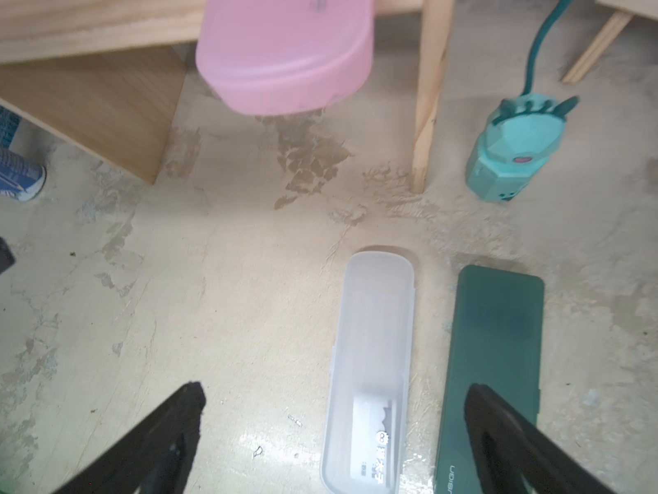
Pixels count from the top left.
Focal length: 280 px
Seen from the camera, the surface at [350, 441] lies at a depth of 27.6 cm.
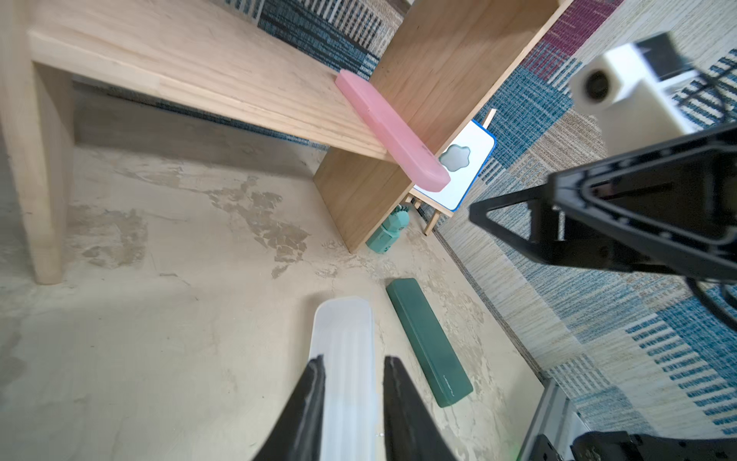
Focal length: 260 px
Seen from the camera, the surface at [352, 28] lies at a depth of 55.1 cm.
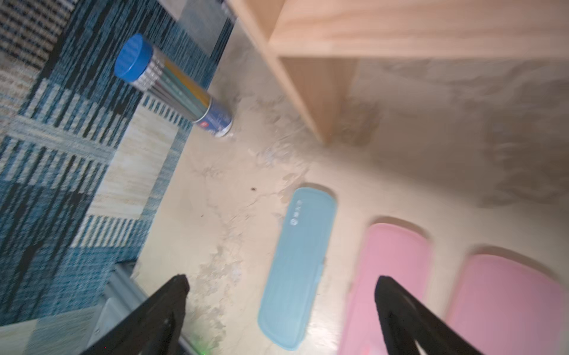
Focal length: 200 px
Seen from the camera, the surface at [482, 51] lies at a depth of 10.1 cm.
